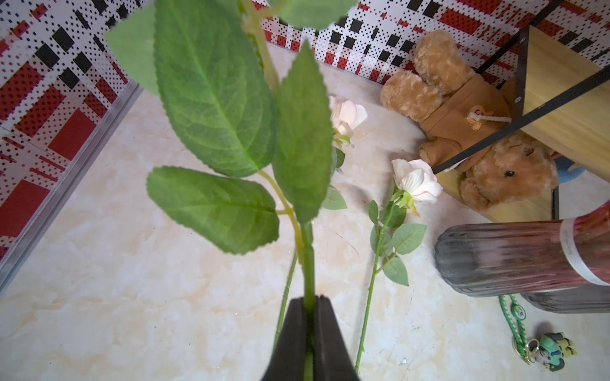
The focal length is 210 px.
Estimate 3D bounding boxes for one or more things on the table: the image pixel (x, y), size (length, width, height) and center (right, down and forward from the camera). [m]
- white artificial rose: [416, 177]; [0.083, 0.050, 0.065]; [0.183, -0.014, 0.362] m

